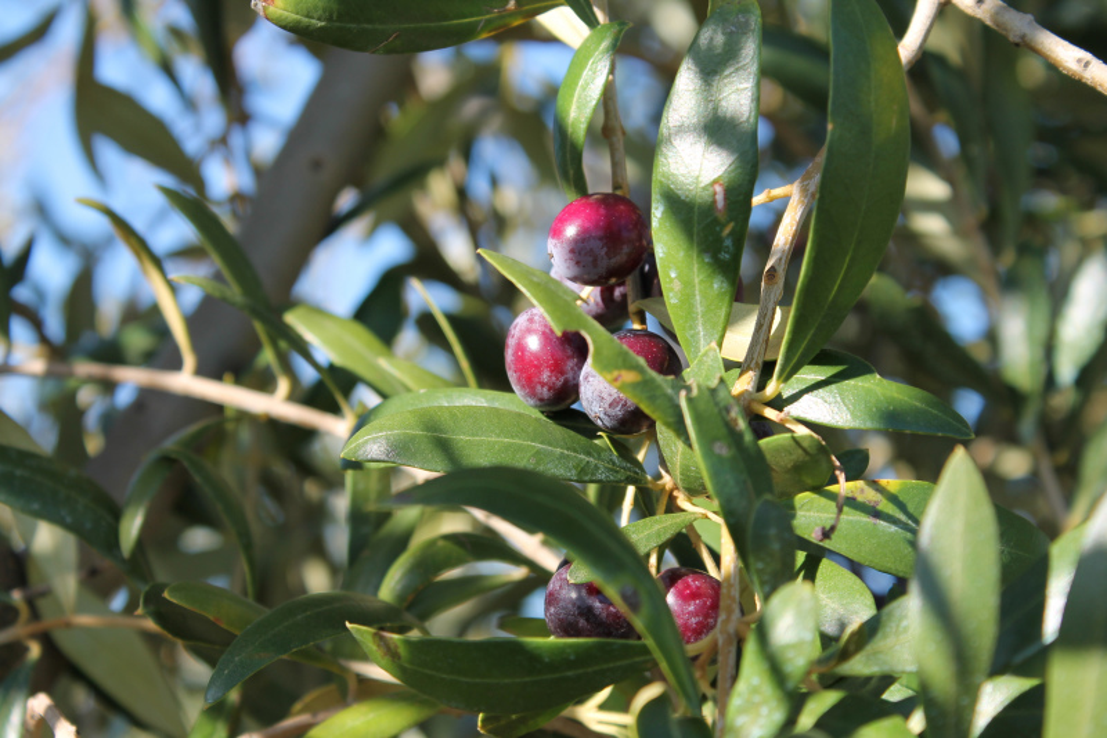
* **the surface at <698, 409> range from camera:** 187 mm.
* **the ripe purple olive at <544, 362> distance from lens:** 238 mm.
* **range delta the surface at <303, 4> minus the green leaf at <579, 542>:** 56 mm.
